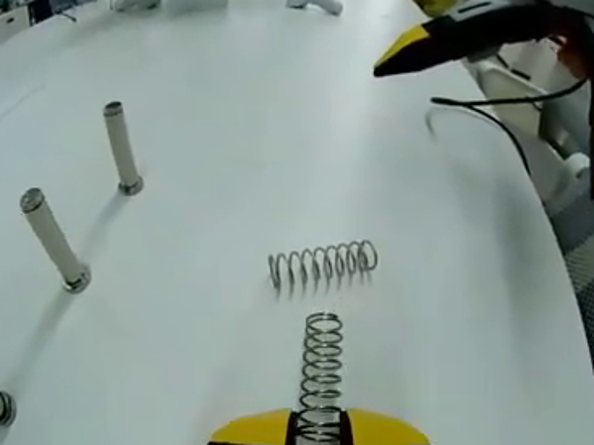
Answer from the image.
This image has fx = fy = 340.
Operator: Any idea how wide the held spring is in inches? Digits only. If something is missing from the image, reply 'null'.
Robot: 0.7
